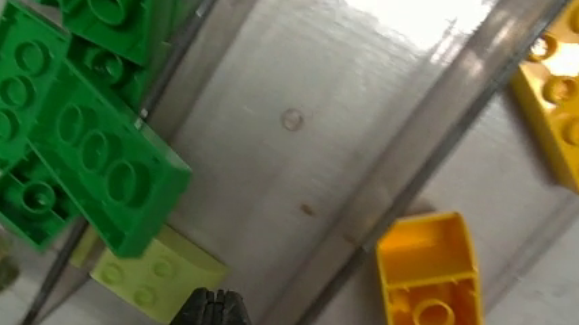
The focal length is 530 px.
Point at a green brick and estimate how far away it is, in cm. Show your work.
Position in the image: (125, 178)
Edge pixels: (68, 193), (139, 120)
Apparent size = √((139 − 68)² + (193 − 120)²) = 102 px
Physical size ≈ 3.2 cm
Distance = focal length × physical size ÷ apparent size = 530 × 3.2 ÷ 102 = 16.6 cm
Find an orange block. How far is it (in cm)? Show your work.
Position in the image: (426, 259)
Edge pixels: (384, 302), (479, 287)
Apparent size = √((479 − 384)² + (302 − 287)²) = 96 px
Physical size ≈ 3.2 cm
Distance = focal length × physical size ÷ apparent size = 530 × 3.2 ÷ 96 = 17.7 cm
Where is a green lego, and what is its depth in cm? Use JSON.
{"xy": [27, 48], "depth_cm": 20.9}
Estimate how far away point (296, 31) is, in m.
0.203
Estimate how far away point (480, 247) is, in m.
0.219
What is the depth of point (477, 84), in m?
0.200
